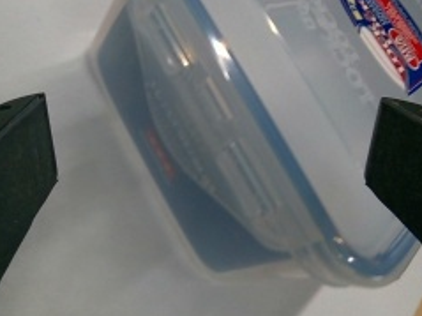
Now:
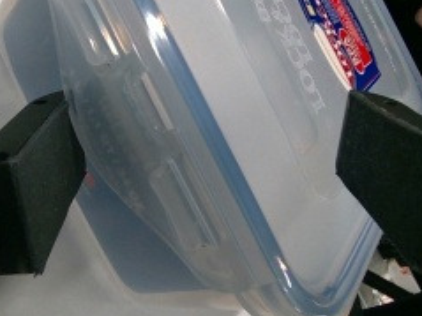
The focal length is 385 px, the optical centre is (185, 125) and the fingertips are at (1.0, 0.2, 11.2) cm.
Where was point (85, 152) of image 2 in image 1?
[168, 147]
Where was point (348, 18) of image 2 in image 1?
[400, 18]
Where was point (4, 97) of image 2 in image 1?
[99, 109]
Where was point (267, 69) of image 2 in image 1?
[313, 69]
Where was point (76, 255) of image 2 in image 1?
[162, 241]
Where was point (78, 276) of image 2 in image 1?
[163, 261]
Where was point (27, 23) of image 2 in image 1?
[116, 49]
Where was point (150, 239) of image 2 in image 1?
[224, 218]
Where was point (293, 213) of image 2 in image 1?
[346, 191]
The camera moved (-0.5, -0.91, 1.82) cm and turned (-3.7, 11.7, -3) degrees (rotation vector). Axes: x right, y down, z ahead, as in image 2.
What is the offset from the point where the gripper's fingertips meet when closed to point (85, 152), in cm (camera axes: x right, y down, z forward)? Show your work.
Match in image 1: (168, 147)
Lens distortion: small
Without the rotation = (168, 147) rotated by (3.7, -11.7, 3) degrees = (87, 119)
Disparity in y = 119 - 152 = -33 px
Pixels from centre = 119 - 125 = -6 px
Depth = (focal length · move down - pixels from centre · move ahead) / disparity = (385 · (-0.91) - (-6) · 1.82) / (-33) = (-350.35 - (-10.92)) / (-33) = -339.43 / (-33) = 10.3 cm
Right of the camera = (x - centre x) · depth / focal length = (85 - 185) · 10.3 / 385 = -2.7 cm
Down from the camera = (y - centre y) · depth / focal length = (152 - 125) · 10.3 / 385 = 0.7 cm
Offset = (right, down, depth) - fingertips = (-2.7, 0.7, 10.3) - (1.0, 0.2, 11.2) = (-3.7, 0.5, -0.9) cm
Between the fingers? maybe
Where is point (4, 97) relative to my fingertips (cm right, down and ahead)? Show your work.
Match in image 1: (99, 109)
Lens distortion: small
Without the rotation = (99, 109) rotated by (3.7, -11.7, 3) degrees = (12, 75)
Disparity in y = 75 - 97 = -22 px
Pixels from centre = 75 - 125 = -50 px
Depth = (focal length · move down - pixels from centre · move ahead) / disparity = (385 · (-0.91) - (-50) · 1.82) / (-22) = (-350.35 - (-91)) / (-22) = -259.35 / (-22) = 11.8 cm
Right of the camera = (x - centre x) · depth / focal length = (4 - 185) · 11.8 / 385 = -5.5 cm
Down from the camera = (y - centre y) · depth / focal length = (97 - 125) · 11.8 / 385 = -0.9 cm
Offset = (right, down, depth) - fingertips = (-5.5, -0.9, 11.8) - (1.0, 0.2, 11.2) = (-6.5, -1.1, 0.6) cm
Between the fingers? no
